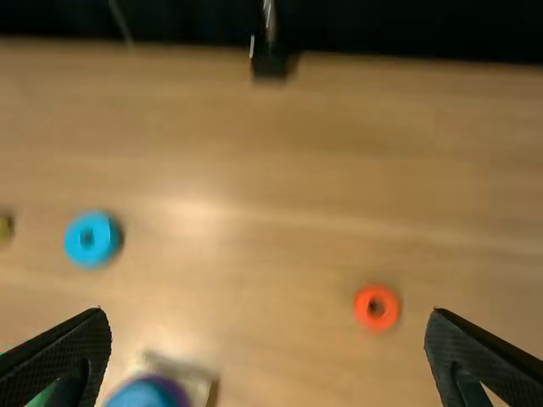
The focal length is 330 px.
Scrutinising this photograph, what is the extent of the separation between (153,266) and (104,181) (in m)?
0.14

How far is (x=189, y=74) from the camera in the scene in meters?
0.47

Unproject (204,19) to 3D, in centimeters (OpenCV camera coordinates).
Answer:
(-8.9, -26.5, 46.7)

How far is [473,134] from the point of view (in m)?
0.39

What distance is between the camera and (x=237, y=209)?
38.6cm

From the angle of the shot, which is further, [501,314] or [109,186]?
[109,186]

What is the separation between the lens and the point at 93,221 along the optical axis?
1.246 feet

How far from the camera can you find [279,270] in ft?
1.17

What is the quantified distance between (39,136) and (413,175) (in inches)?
19.62

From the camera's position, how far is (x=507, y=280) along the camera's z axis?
0.33 m

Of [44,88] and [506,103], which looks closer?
[506,103]

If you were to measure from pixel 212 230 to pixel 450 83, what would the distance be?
35.0 centimetres

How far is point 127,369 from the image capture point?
337 millimetres

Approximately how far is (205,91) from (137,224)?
202 millimetres

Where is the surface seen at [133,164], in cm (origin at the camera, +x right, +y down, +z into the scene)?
(-17.1, -5.3, 42.4)

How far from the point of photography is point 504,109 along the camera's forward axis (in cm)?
39.4

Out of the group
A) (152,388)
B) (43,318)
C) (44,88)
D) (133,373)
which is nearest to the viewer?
(152,388)
